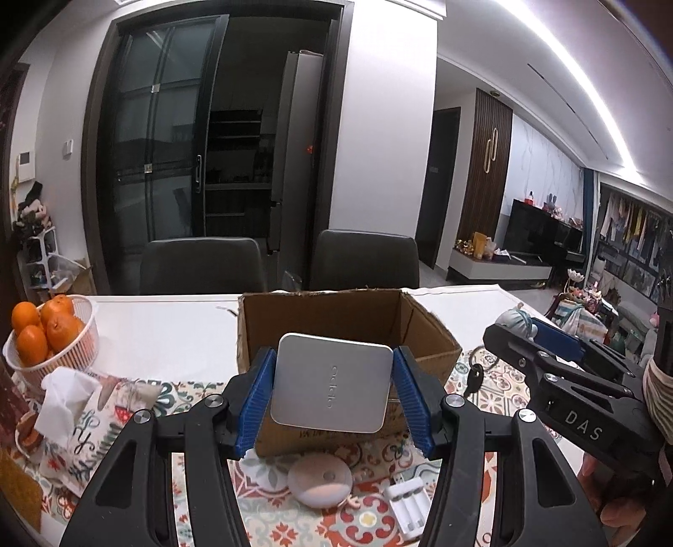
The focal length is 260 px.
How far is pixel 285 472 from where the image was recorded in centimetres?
24.4

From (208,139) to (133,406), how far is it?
3.369m

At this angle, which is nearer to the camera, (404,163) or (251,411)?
(251,411)

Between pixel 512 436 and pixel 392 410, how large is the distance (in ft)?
0.762

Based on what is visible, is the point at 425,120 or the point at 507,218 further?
the point at 507,218

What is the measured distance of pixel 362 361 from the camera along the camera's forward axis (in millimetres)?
110

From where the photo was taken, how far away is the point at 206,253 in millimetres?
639

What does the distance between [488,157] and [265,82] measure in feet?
9.202

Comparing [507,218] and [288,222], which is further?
[507,218]

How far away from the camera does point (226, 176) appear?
2.889m

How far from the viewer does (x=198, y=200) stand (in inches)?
49.73

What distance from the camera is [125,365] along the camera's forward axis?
1.095ft

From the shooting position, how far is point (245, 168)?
2.914 metres

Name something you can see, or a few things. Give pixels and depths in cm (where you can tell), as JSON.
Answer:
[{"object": "flat silver box", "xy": [332, 382], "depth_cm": 10.5}, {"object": "tissue pack", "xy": [63, 404]}, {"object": "white table", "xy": [168, 324], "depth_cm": 46.3}, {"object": "open cardboard box", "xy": [425, 337], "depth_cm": 32.2}, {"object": "white battery charger", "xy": [408, 505]}]

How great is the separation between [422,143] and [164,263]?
1.508 meters

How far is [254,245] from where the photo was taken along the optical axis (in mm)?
669

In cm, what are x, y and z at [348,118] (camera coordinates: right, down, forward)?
(7.8, -91.2, 119.0)

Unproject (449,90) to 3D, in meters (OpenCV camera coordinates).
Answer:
(1.439, -2.438, 2.301)
